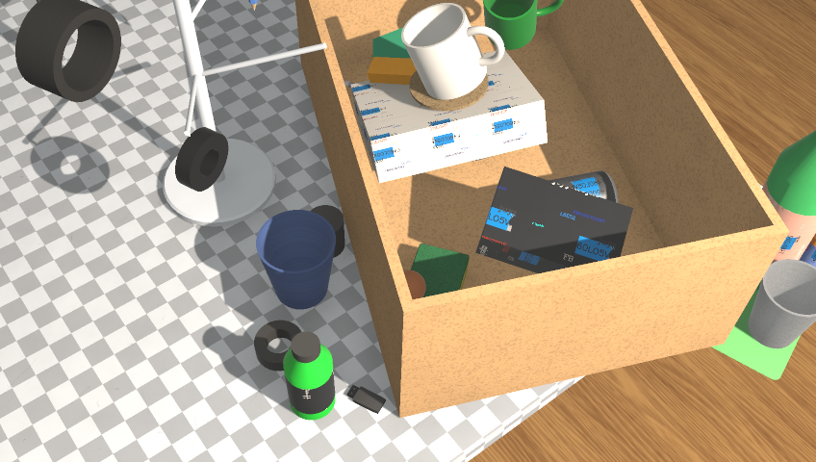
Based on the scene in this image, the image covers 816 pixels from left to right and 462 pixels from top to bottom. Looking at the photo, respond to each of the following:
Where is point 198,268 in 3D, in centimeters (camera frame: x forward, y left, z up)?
(113.3, 26.1, -4.6)

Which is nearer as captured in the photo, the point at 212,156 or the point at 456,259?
the point at 212,156

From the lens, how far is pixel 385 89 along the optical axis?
3.878 feet

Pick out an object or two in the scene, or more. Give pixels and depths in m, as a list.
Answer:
- box [550,224]: 1.049 m
- cup [790,294]: 1.083 m

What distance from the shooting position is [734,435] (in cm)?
198.7

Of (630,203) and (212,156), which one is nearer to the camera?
(212,156)

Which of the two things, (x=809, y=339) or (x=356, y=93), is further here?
(x=809, y=339)

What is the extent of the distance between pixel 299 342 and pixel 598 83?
1.972 ft

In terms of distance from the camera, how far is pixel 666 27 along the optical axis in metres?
2.82

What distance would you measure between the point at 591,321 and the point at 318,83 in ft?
1.56

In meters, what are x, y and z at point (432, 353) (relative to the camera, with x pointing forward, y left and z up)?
(0.917, -0.025, -0.124)

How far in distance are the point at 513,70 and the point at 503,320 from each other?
1.312ft

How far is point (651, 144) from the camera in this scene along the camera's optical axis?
1.15 meters

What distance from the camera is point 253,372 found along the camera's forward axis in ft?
3.43

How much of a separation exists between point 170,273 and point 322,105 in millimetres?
289

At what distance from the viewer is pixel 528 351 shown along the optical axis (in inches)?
38.15

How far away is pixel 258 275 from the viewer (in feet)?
3.70

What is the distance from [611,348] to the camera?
3.332 feet
